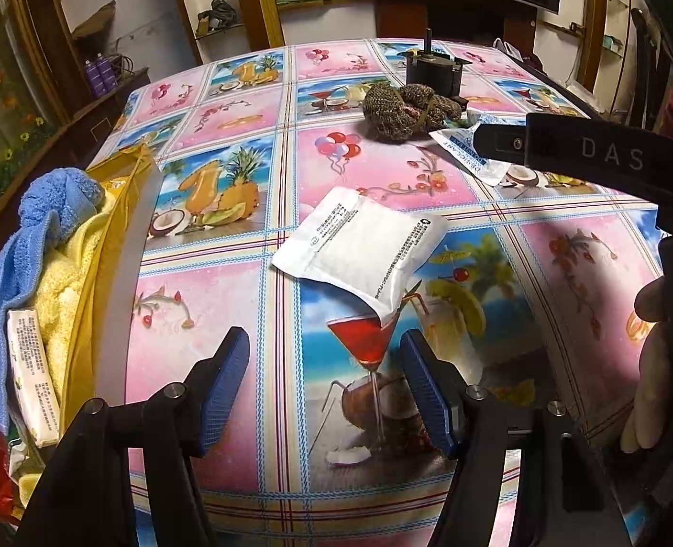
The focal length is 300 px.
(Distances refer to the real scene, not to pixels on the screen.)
> What distance is there between the point at (130,65) and the point at (403,302)? Tell me briefly.
Estimated: 178.0 centimetres.
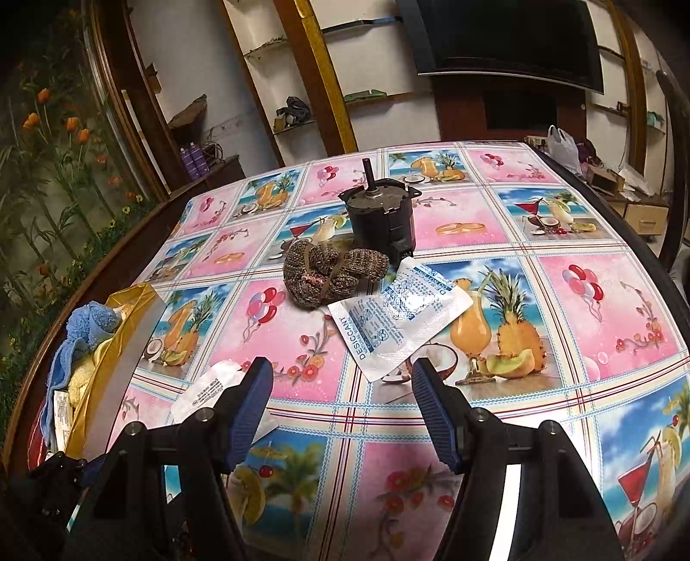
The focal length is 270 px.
> What distance is there between the point at (392,390) and the point at (369,77)? Tell me briefly.
Estimated: 149.4 centimetres.
